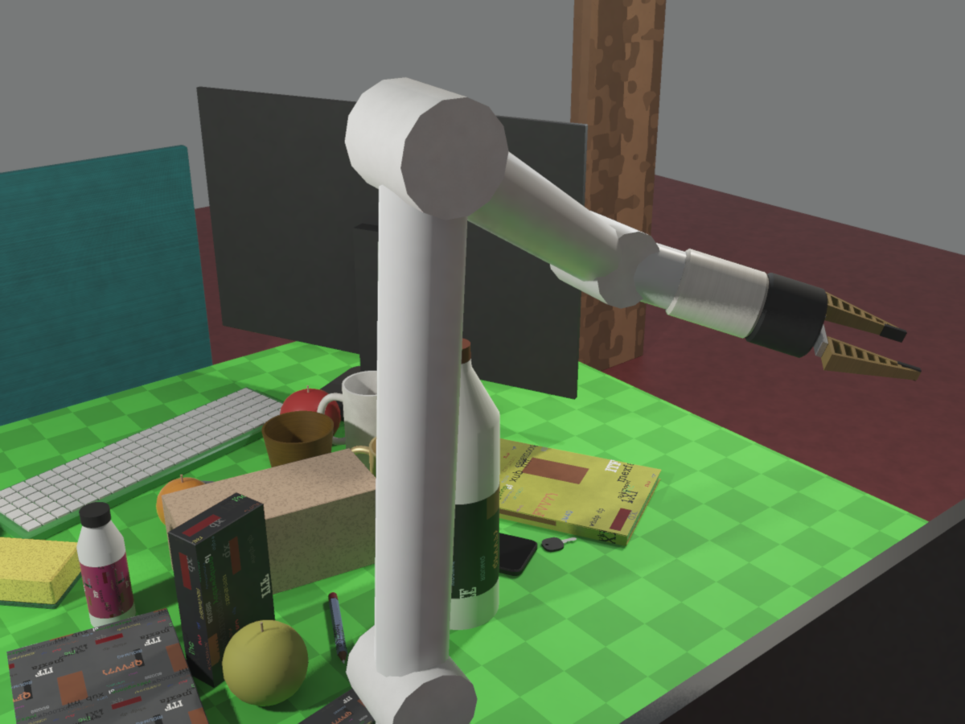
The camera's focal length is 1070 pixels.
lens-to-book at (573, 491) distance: 4.4 ft
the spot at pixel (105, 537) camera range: 3.6 ft
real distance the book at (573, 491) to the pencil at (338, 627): 1.2 ft
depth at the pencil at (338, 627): 3.7 ft
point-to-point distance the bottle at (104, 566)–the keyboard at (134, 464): 1.1 ft
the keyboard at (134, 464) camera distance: 4.6 ft
